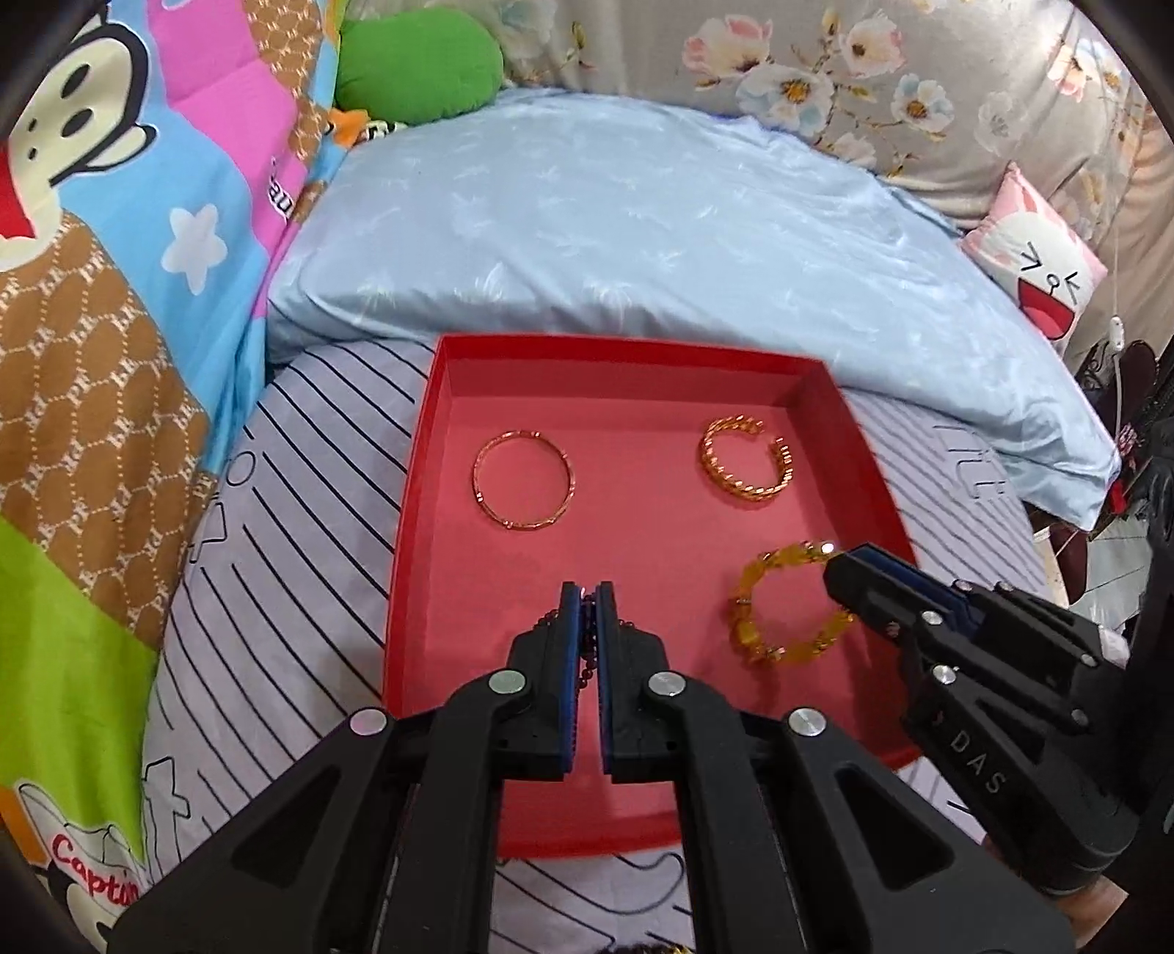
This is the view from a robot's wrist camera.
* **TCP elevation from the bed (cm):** 7.5
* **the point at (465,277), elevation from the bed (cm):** 3.7
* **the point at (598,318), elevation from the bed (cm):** 2.4
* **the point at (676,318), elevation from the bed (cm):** 3.0
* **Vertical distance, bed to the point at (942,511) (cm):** 0.0
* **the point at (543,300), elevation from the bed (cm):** 3.2
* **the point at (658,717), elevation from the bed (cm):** 12.3
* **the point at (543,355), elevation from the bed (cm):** 3.4
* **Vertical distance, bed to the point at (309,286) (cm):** 3.7
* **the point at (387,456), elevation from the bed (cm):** 0.0
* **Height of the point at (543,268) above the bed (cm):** 3.9
